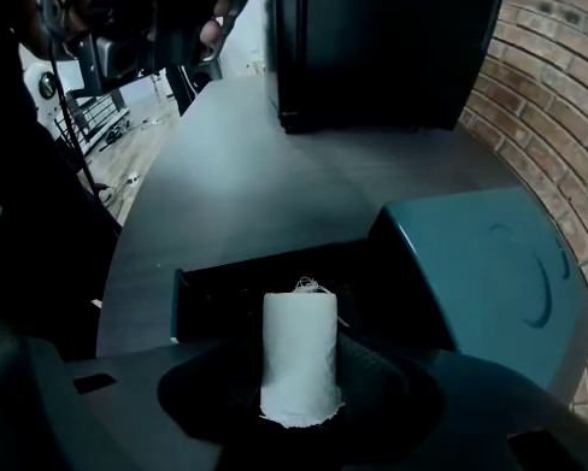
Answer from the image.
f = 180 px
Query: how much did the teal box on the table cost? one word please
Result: unknown
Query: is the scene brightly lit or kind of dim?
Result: kind of dim, with dark shadows
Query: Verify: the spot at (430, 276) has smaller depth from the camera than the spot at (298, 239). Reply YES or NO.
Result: YES
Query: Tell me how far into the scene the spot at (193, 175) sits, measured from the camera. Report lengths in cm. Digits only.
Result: 23.1
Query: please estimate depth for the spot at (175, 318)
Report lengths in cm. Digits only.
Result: 9.0
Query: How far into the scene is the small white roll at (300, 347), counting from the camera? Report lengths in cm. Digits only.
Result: 8.5
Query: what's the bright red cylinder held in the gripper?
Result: it's white, not red, and looks like a roll
